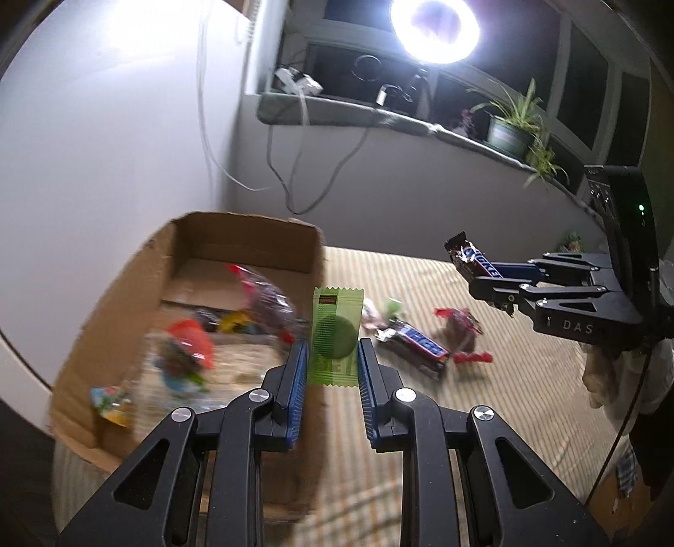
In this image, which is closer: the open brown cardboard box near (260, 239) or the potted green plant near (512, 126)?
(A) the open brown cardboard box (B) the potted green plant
(A)

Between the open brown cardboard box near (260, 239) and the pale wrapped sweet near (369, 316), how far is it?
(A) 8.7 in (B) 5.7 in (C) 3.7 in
(B)

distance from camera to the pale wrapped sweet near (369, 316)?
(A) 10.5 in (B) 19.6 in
(A)

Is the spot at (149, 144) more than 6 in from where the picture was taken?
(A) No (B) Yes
(B)

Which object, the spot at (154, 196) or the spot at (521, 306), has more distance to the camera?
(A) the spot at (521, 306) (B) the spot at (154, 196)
(B)

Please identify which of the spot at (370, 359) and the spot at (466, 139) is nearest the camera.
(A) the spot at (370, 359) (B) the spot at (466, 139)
(A)

